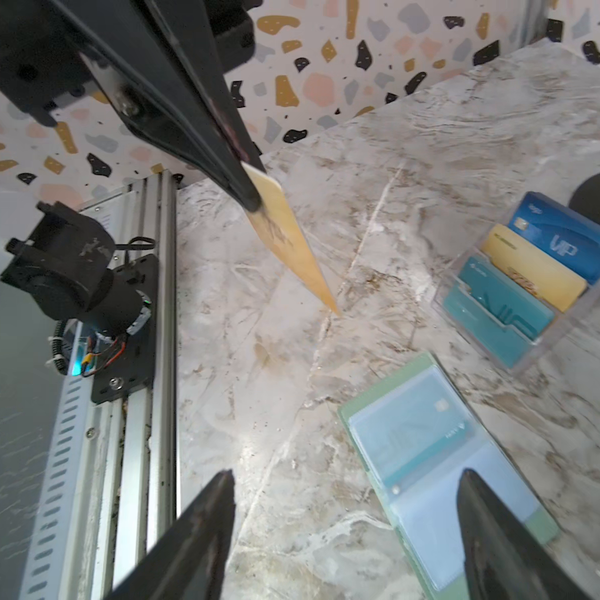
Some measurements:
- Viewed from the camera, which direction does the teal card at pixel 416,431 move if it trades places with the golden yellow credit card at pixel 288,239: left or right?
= left
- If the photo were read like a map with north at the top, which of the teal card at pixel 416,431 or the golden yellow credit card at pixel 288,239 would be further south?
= the teal card
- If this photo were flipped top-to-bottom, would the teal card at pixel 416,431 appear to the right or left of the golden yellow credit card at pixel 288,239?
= right
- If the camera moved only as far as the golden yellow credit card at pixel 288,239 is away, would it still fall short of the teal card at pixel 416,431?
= yes
